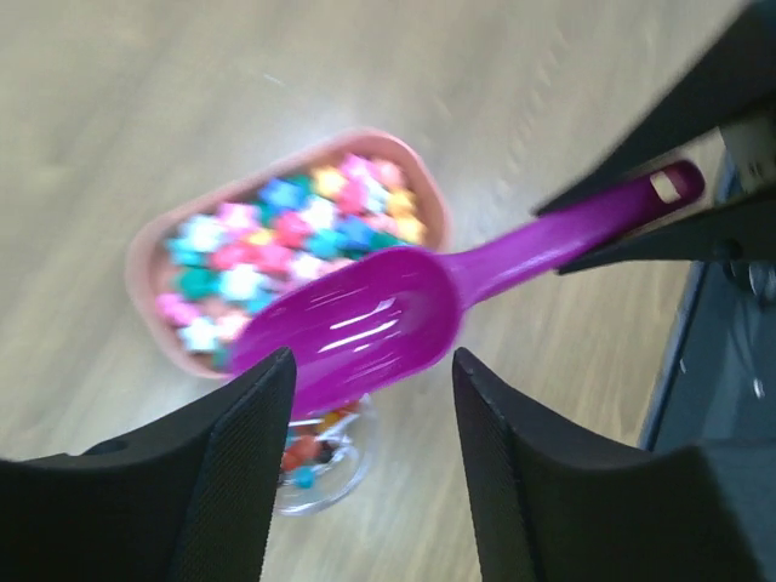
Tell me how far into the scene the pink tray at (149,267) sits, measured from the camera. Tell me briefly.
Looks like 29.7 cm.
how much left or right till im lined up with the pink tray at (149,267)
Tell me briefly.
Close to 14.5 cm to the left.
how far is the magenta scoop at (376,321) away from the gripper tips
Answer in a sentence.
That's about 6.6 cm.
